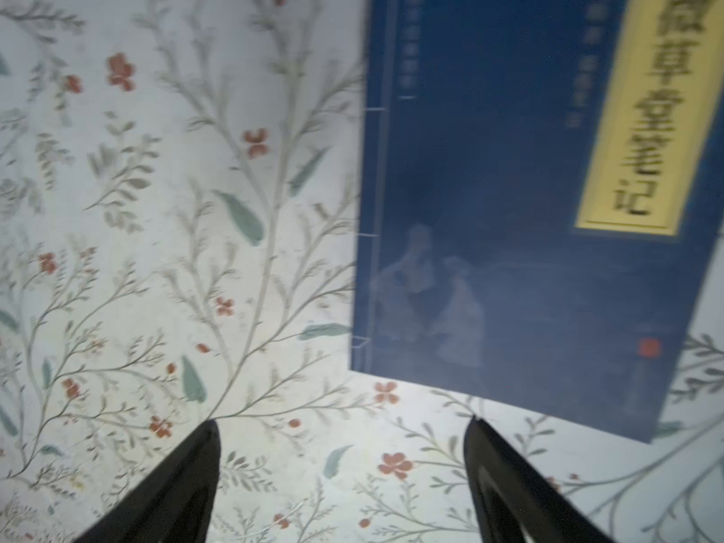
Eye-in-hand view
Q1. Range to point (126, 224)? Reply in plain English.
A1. Point (126, 224) has a depth from the camera of 17.6 cm.

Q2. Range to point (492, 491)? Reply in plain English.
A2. Point (492, 491) has a depth from the camera of 8.4 cm.

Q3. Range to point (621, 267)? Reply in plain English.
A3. Point (621, 267) has a depth from the camera of 12.7 cm.

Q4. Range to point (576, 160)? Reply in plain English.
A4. Point (576, 160) has a depth from the camera of 12.1 cm.

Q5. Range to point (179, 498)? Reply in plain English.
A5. Point (179, 498) has a depth from the camera of 7.1 cm.

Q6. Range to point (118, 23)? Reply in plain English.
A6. Point (118, 23) has a depth from the camera of 14.8 cm.

